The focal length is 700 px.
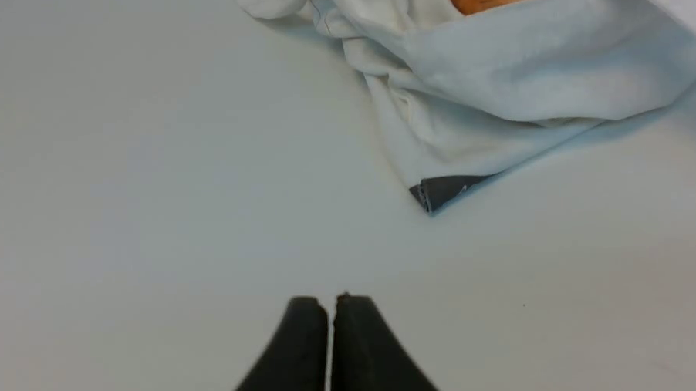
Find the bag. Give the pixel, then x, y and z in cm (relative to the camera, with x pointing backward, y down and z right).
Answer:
(529, 66), at (-30.9, -5.7, 8.0)

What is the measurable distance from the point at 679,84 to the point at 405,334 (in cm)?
18.9

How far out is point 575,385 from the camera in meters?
0.255

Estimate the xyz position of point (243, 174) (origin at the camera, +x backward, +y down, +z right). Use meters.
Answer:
(-0.351, -0.011, -0.053)

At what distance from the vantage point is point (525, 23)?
0.296 meters

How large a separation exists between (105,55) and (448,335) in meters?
0.302

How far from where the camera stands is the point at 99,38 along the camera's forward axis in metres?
0.466

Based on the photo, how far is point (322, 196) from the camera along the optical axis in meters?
0.336

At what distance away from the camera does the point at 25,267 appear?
31.5cm

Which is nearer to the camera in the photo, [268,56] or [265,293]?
[265,293]

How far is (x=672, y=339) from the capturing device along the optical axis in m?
0.266

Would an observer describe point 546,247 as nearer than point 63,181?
Yes

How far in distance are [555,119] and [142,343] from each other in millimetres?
213

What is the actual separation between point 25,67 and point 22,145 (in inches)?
3.43

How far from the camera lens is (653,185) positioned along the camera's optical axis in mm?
324

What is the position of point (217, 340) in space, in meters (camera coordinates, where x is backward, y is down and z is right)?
(-0.279, 0.058, -0.052)

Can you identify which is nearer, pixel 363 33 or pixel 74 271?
pixel 74 271

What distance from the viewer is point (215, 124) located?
0.385 m
